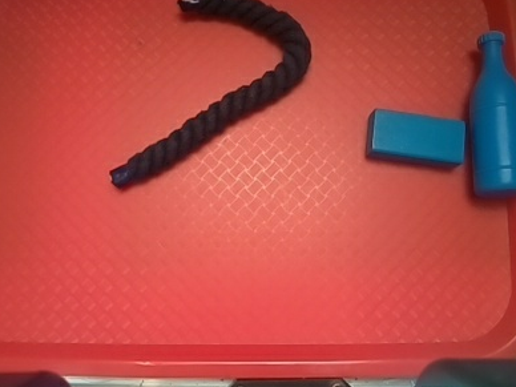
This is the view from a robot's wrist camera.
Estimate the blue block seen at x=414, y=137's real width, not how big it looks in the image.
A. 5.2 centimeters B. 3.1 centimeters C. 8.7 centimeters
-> B
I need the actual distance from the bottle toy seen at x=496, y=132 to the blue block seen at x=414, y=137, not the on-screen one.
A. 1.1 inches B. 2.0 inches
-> B
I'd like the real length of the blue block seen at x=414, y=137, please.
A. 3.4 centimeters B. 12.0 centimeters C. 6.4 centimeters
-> C
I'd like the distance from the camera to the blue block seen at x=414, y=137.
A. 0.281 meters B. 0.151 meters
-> A
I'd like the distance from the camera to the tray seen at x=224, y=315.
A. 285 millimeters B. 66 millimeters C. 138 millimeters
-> A
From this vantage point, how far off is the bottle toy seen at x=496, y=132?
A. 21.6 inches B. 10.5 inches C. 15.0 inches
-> B
